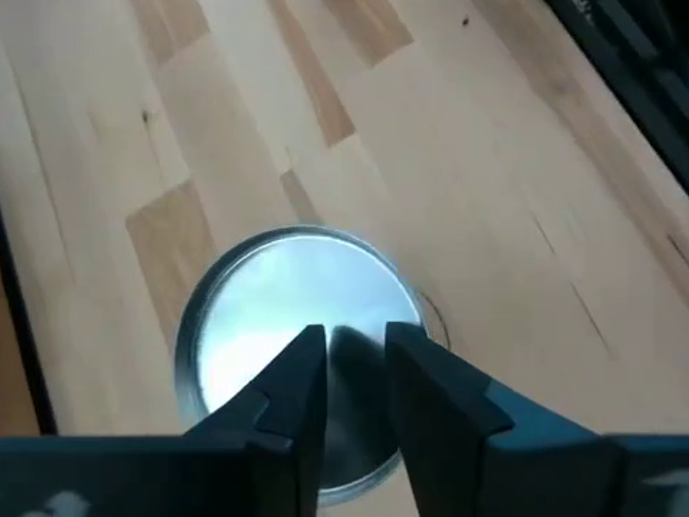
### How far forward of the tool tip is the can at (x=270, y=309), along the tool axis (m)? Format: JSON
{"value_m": 0.010}

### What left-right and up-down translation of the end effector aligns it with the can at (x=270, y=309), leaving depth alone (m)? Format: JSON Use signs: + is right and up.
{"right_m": -0.020, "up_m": 0.004}

